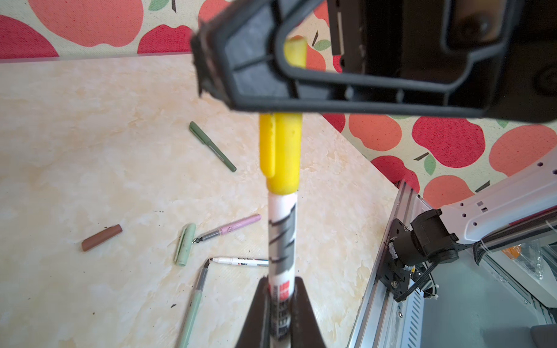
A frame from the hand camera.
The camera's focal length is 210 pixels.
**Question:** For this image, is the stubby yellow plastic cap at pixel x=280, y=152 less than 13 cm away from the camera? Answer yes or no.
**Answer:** yes

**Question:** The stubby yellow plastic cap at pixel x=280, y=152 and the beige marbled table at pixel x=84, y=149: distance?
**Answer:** Somewhere around 40.6 cm.

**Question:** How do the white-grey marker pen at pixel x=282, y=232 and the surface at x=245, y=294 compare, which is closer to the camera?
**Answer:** The white-grey marker pen at pixel x=282, y=232, I think.

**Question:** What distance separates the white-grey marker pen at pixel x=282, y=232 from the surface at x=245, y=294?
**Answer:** Roughly 28.8 cm.

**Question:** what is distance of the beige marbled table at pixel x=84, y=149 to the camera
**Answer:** 32.6 cm from the camera.

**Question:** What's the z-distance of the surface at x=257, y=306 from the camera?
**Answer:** I'd say 7.5 cm.

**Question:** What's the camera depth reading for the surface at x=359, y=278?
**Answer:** Roughly 41.8 cm.

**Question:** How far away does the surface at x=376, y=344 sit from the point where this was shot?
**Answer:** Maybe 35.8 cm.

